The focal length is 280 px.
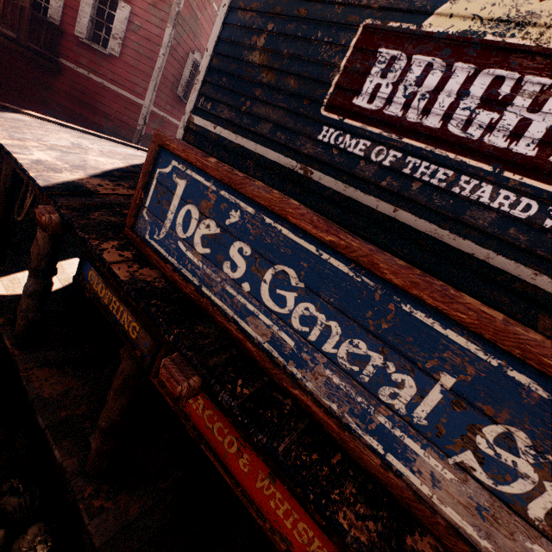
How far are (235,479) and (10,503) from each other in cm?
316

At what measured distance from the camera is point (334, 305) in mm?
1359

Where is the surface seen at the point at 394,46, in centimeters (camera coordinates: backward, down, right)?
(-304, -253, 131)

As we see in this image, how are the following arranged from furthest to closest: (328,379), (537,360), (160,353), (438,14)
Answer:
(438,14), (160,353), (328,379), (537,360)

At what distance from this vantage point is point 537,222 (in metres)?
2.43

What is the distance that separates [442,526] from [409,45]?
158 inches

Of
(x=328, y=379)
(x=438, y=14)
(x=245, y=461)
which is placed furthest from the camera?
(x=438, y=14)

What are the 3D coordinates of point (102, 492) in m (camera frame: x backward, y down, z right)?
(-3.03, 2.38, -1.91)

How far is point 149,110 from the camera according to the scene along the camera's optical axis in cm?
901

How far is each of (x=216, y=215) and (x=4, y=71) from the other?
12825 millimetres

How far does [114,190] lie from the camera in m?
3.02

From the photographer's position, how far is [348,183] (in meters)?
3.33

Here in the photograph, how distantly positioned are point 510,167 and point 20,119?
6.35 metres

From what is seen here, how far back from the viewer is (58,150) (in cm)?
354

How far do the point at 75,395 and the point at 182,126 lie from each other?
14.9ft

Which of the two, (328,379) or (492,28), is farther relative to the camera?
(492,28)

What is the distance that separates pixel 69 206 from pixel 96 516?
312 centimetres

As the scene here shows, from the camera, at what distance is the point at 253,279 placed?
162cm

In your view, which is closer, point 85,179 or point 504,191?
point 504,191

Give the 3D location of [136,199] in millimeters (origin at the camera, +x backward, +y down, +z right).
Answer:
(-2197, -608, -1109)

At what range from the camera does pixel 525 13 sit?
2461 mm

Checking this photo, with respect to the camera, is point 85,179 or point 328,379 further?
point 85,179

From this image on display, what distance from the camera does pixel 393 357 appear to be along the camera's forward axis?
1.22 meters
